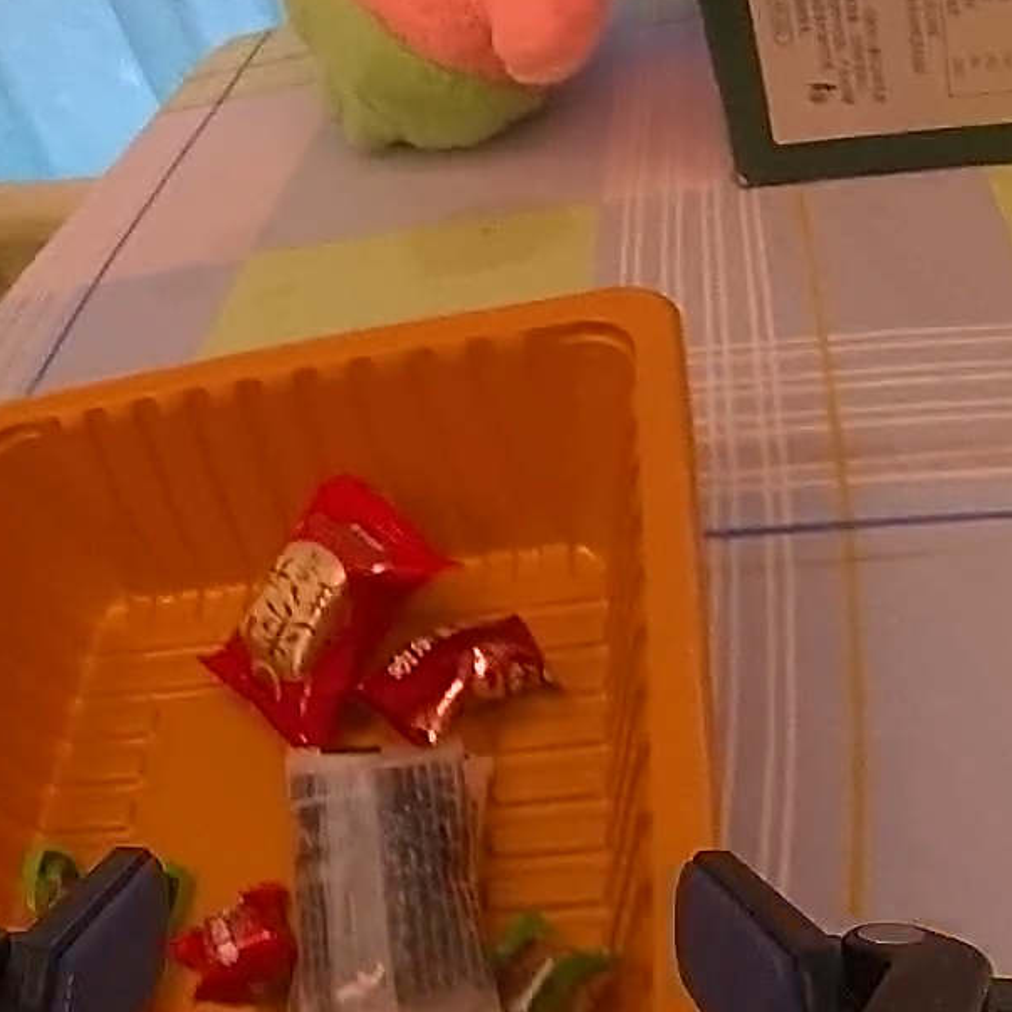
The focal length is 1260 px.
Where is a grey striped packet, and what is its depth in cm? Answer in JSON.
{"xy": [386, 890], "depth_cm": 26.5}
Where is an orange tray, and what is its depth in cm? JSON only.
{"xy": [687, 589], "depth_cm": 24.6}
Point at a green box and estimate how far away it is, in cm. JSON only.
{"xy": [960, 0], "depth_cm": 37.4}
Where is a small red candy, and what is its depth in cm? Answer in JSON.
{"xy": [237, 938], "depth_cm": 27.1}
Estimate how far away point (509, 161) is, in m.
0.507
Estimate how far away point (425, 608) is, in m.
0.352
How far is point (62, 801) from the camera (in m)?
0.342
